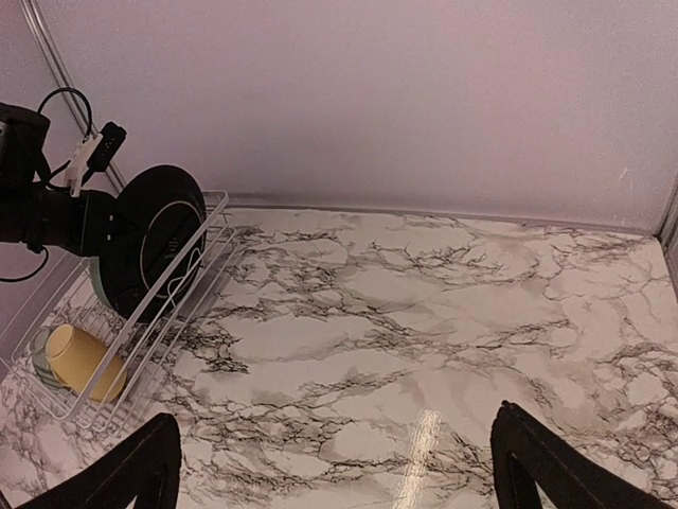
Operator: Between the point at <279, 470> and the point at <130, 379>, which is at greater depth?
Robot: The point at <130, 379>, by depth.
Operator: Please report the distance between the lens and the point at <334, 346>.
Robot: Roughly 43.8 centimeters.
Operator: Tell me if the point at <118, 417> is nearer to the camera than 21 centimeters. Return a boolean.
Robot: false
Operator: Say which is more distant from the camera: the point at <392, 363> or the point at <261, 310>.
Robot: That's the point at <261, 310>.
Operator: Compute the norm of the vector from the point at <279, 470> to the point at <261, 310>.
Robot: I get 23.1 centimeters.
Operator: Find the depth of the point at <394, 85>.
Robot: 46.5 centimeters, roughly.
